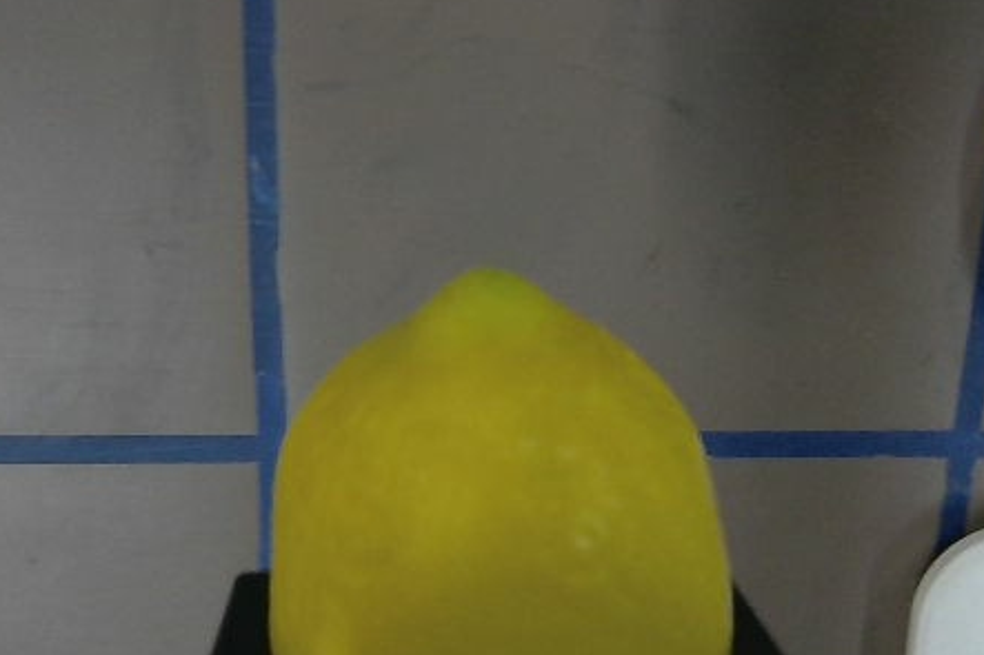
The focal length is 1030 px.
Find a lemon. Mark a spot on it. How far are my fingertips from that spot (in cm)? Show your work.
Where the fingertips would meet: pixel (478, 622), depth ≈ 16.0 cm
Lemon: pixel (503, 589), depth ≈ 12.5 cm
Ahead = object depth - fingertip depth = 12.5 - 16.0 = -3.5 cm
Right of the fingertips ≈ 0.0 cm
Down from the fingertips ≈ -1.7 cm
Distance = √(ahead² + right² + down²) = √((-3.5)² + 0.0² + (-1.7)²) = 3.9 cm
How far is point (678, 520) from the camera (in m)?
0.131
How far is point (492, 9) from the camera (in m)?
0.314
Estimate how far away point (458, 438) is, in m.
0.130
